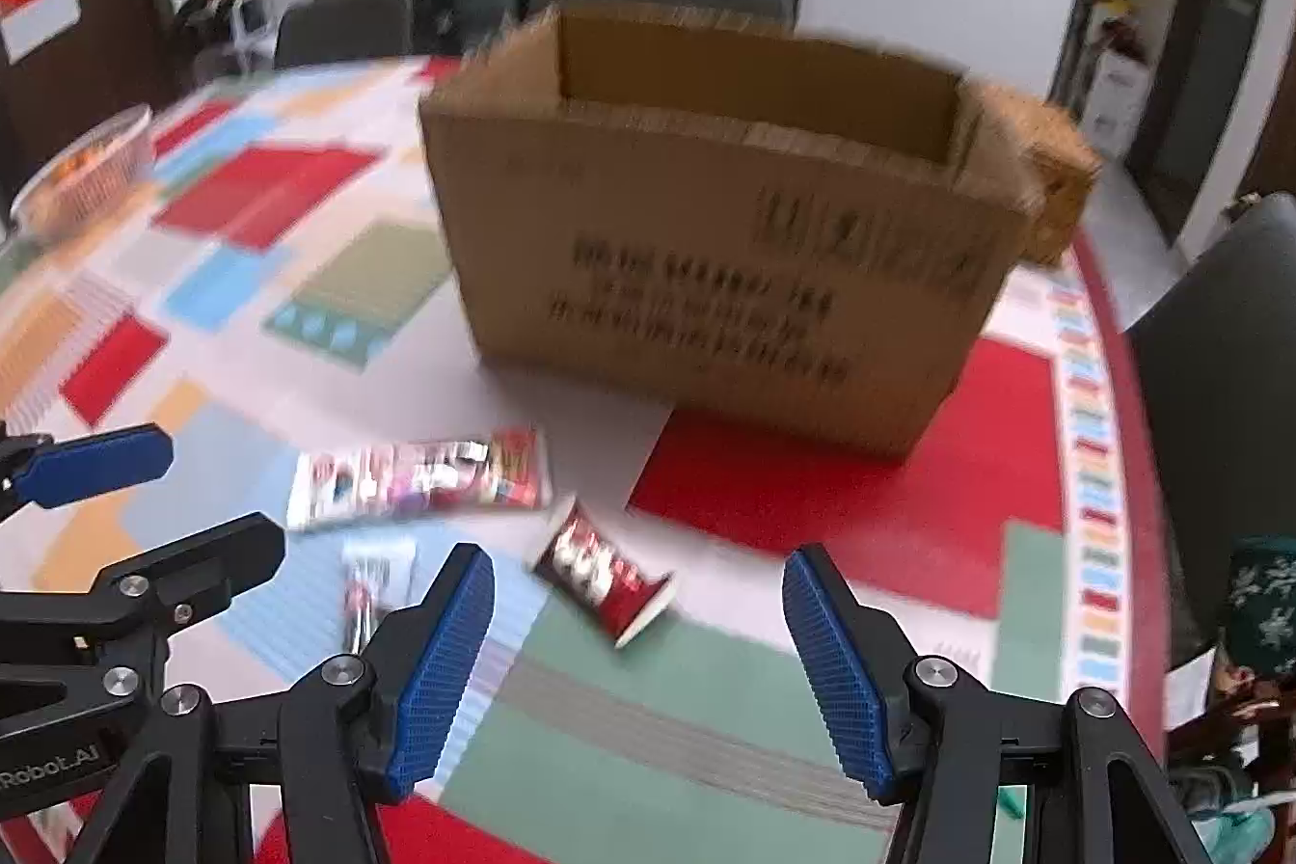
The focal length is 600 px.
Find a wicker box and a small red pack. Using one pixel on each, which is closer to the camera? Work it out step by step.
Wicker box: pixel (1060, 175), depth ≈ 32.8 cm
Small red pack: pixel (604, 573), depth ≈ 21.7 cm
Comparison: 21.7 < 32.8
Answer: small red pack
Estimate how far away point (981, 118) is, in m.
0.22
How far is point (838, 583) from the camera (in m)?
0.10
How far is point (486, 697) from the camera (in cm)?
20.1
